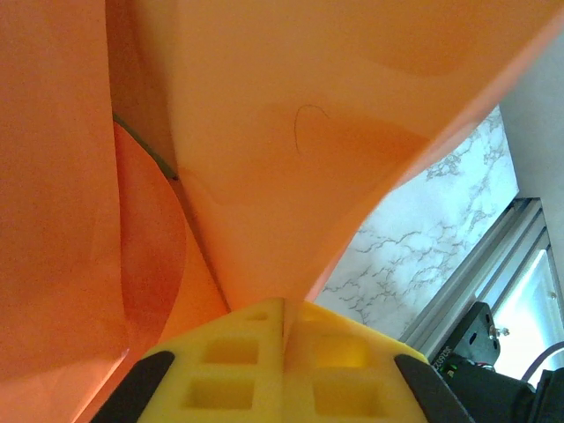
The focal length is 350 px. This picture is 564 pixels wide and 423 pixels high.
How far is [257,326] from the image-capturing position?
0.075m

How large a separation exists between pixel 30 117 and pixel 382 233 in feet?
0.772

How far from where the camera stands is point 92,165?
13.9 centimetres

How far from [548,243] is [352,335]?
56.6cm

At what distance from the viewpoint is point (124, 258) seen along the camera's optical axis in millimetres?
150

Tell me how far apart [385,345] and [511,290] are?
439 mm

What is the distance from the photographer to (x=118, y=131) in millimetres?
146

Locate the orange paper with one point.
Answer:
[291,176]

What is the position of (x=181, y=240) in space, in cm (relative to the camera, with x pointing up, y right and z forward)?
(-1.4, -4.5, 15.8)

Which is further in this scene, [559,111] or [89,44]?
[559,111]

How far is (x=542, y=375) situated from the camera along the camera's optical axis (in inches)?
10.48

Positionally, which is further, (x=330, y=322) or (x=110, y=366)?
(x=110, y=366)

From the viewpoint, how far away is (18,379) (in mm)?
125

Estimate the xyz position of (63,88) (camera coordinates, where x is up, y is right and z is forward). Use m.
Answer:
(0.046, -0.082, 0.128)

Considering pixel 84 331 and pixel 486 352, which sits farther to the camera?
pixel 486 352

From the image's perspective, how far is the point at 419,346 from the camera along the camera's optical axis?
12.00 inches

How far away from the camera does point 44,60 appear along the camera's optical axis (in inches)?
4.87

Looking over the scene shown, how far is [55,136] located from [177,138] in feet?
0.147
